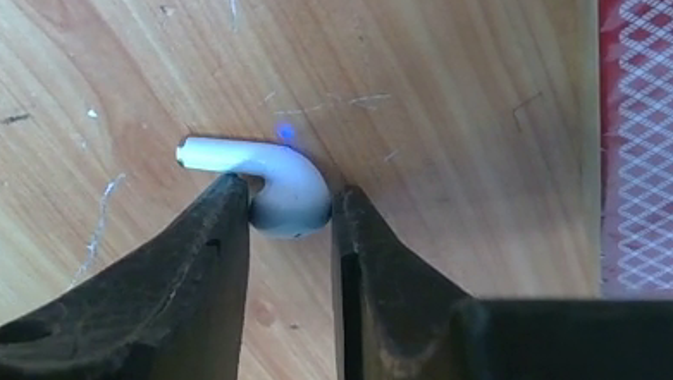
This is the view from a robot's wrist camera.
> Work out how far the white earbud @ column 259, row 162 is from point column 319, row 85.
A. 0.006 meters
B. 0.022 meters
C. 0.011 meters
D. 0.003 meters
B
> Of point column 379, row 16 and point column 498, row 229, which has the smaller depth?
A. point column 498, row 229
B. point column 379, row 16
B
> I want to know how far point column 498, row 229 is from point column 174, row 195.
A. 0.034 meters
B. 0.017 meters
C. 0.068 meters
C
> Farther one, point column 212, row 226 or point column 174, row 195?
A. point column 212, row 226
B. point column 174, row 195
B
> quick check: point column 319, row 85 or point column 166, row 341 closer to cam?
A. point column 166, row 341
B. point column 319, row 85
A
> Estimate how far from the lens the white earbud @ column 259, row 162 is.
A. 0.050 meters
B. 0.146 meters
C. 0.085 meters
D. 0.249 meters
B
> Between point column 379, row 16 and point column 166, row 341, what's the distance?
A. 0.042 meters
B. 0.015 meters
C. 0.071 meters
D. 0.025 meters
C
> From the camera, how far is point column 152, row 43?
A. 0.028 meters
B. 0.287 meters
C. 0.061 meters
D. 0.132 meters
D
